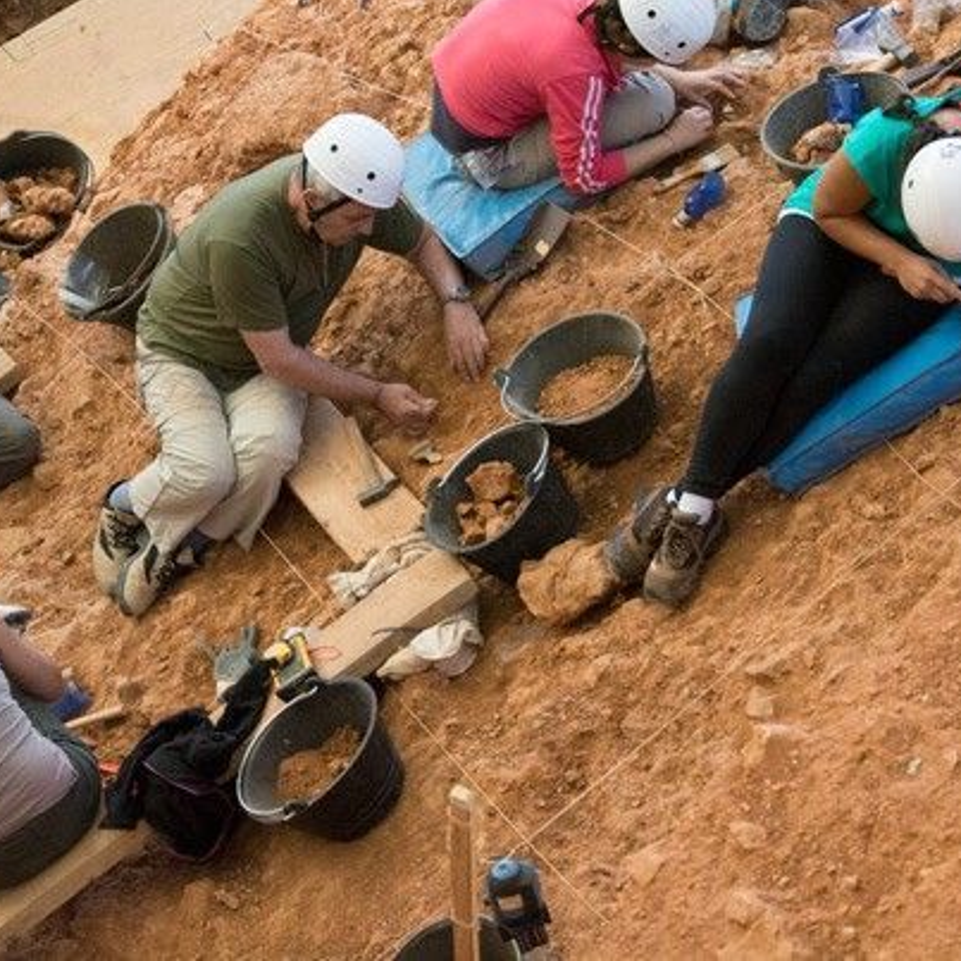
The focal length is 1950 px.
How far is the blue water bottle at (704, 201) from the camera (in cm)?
615.6
